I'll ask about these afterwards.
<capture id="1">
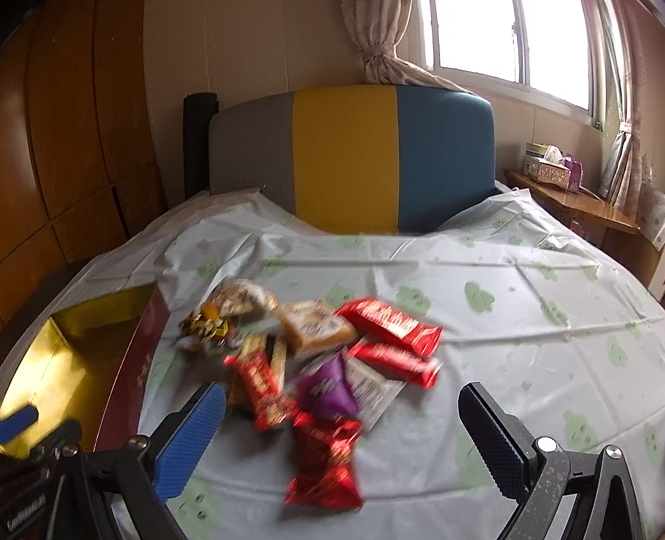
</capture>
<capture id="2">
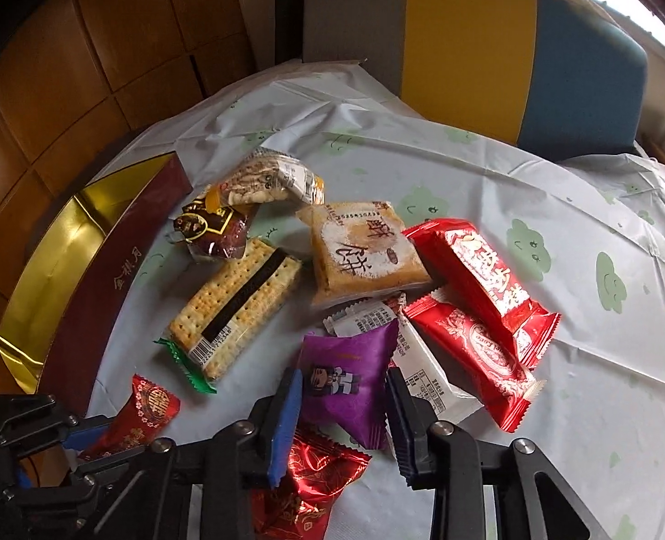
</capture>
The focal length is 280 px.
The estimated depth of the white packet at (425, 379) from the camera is 12.3 cm.
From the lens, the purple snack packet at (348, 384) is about 10.4 cm away.
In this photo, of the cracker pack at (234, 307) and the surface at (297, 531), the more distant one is the cracker pack at (234, 307).
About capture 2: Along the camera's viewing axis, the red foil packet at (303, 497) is 8.4 cm out.
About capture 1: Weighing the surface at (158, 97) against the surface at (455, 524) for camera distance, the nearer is the surface at (455, 524).
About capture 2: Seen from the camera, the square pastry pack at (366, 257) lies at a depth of 16.0 cm.
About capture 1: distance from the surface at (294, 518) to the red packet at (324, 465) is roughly 5.0 cm
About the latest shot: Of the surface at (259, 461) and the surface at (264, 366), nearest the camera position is the surface at (259, 461).
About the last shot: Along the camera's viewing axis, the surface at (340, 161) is 26.5 cm out.
